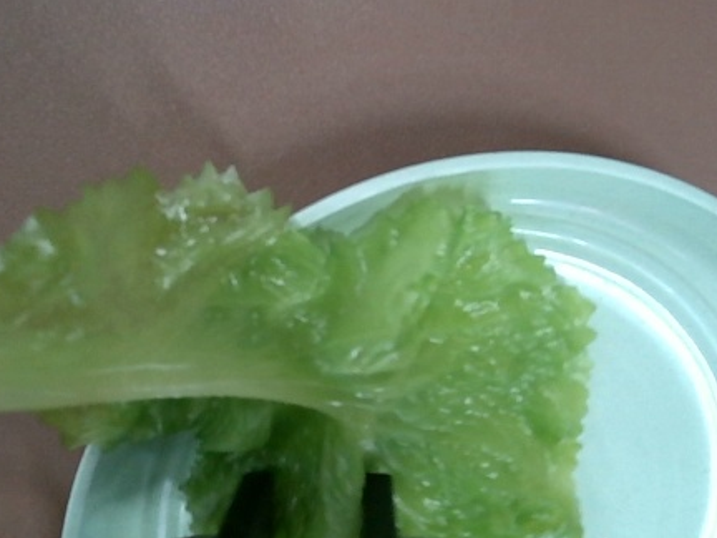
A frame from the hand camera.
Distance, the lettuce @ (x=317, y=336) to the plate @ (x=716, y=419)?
4.2 inches

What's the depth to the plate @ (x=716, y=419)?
6.5 inches

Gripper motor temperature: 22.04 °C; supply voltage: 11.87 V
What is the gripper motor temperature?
22.04 °C

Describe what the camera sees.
A leafy green piece of lettuce with frilly edges lies over a round, pale plate and extends past its rim on the left. The plate sits on a plain brownish surface. Two dark gripper tips are visible at the bottom edge of the view.

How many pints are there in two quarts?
Four pints

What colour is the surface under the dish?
Dull reddish brown

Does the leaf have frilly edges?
Yes, its edges are ruffled and jagged.

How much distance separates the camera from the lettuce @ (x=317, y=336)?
5.6 inches

